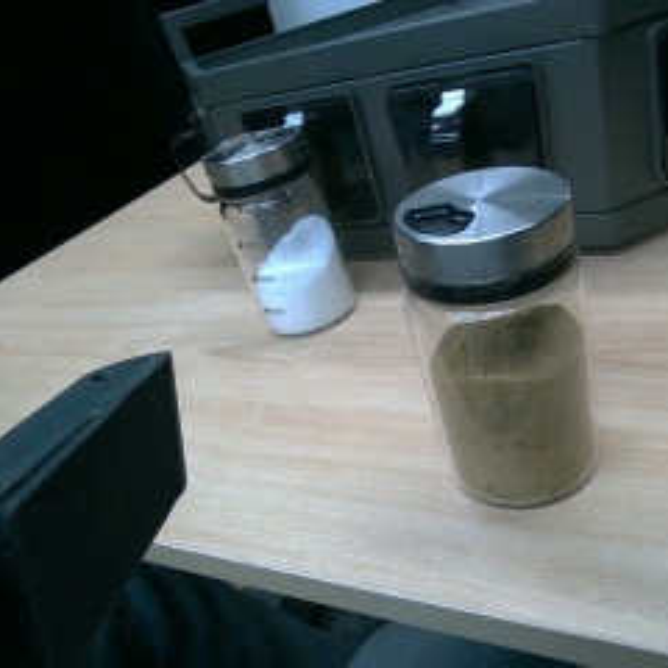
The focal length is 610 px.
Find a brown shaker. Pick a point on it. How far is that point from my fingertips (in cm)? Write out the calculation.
Where the fingertips would meet: at (455, 369), depth: about 11.2 cm
Brown shaker: at (502, 346), depth: about 22.3 cm
Ahead = object depth - fingertip depth = 22.3 - 11.2 = 11.1 cm
Right of the fingertips: about 2.6 cm
Down from the fingertips: about -0.2 cm
Straight-line distance = sqrt(ahead^2 + right^2 + down^2) = sqrt(11.1^2 + 2.6^2 + (-0.2)^2) = 11.4 cm
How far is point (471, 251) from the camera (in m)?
0.20
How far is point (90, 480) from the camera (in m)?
0.07
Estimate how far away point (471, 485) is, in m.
0.27
